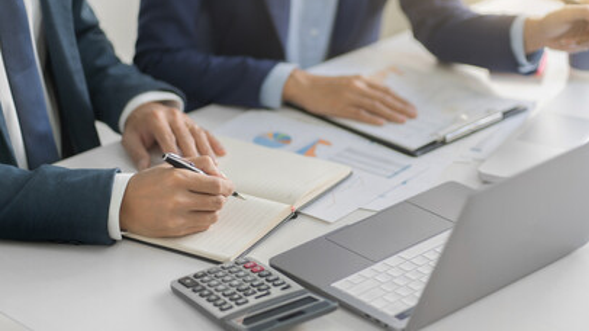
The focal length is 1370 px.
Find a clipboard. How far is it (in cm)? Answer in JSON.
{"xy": [437, 137], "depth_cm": 159.1}
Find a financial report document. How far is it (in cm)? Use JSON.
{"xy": [425, 95], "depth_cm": 173.0}
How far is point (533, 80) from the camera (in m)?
1.801
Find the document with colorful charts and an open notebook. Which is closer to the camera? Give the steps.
Document with colorful charts: pixel (337, 150), depth: about 157.1 cm
Open notebook: pixel (263, 199), depth: about 142.3 cm
Depths: 142.3 < 157.1
Answer: open notebook
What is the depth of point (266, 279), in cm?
127.5
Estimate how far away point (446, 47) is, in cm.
182.4
